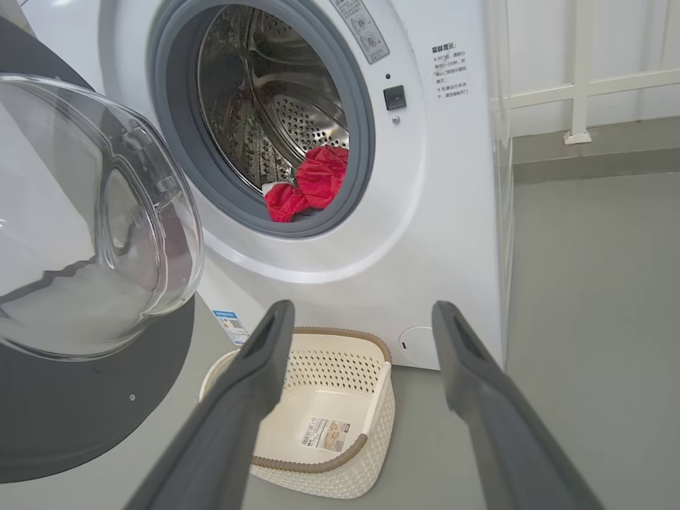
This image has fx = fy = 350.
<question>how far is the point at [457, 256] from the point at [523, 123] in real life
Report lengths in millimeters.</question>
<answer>873 millimeters</answer>
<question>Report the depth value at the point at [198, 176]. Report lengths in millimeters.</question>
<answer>530 millimeters</answer>
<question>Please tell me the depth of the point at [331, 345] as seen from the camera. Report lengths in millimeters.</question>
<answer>575 millimeters</answer>
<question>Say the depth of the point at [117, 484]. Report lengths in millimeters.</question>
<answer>591 millimeters</answer>
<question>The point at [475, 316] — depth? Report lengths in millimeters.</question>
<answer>464 millimeters</answer>
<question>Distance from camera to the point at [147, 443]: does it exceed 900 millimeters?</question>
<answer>no</answer>
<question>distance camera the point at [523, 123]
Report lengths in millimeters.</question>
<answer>1060 millimeters</answer>
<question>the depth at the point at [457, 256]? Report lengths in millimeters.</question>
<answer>419 millimeters</answer>
